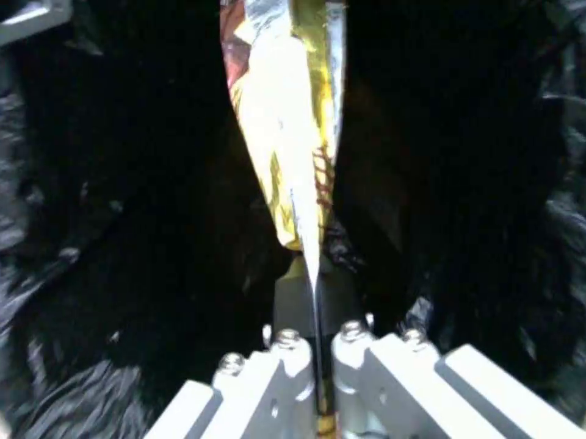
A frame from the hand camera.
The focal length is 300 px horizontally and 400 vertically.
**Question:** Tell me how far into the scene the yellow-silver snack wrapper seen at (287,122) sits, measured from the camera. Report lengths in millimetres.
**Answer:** About 115 millimetres.

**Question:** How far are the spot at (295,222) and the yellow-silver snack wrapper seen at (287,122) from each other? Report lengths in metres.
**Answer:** About 0.029 metres.

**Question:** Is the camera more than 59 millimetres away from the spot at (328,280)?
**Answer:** Yes.

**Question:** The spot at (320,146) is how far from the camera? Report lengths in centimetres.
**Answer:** About 11.6 centimetres.

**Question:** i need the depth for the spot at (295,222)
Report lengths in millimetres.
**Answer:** About 117 millimetres.

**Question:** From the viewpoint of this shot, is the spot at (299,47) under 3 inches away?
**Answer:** No.

